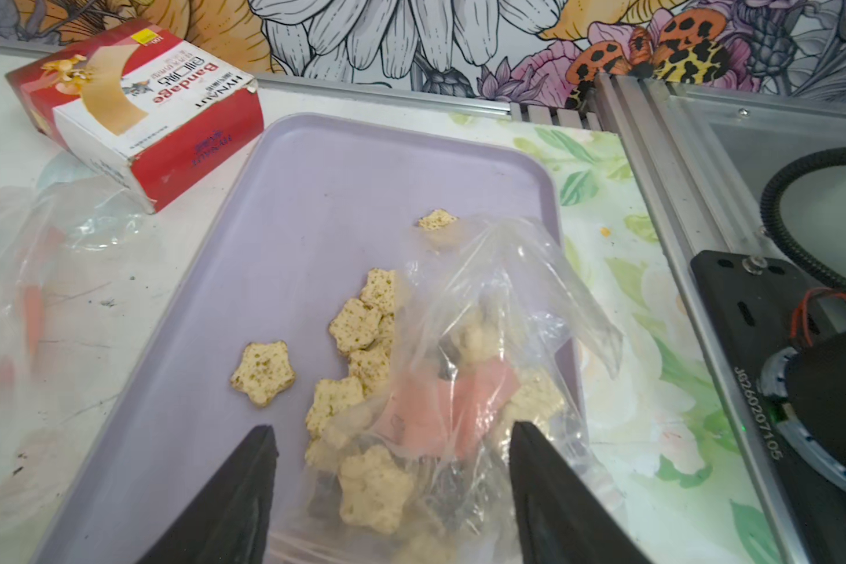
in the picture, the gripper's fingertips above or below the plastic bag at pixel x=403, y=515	above
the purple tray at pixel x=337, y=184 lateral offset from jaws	44 mm left
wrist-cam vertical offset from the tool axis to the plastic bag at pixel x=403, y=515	83 mm down
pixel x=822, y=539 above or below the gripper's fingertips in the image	below
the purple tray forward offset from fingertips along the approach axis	207 mm
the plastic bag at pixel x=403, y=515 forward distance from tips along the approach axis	31 mm
